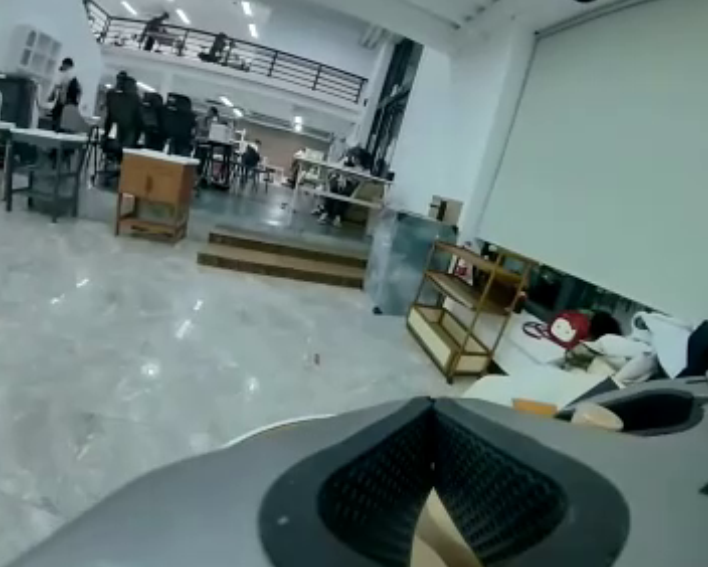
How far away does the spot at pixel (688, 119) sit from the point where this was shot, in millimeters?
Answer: 722 mm, roughly.
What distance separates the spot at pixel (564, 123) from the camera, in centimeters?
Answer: 146.6 cm or so.
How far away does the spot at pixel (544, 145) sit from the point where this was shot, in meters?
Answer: About 1.633 m.
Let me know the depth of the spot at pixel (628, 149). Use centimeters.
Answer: 105.5 cm from the camera.
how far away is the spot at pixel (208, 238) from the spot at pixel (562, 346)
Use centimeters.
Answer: They're about 299.9 cm apart.
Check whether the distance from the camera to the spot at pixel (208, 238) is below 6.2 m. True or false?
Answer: true
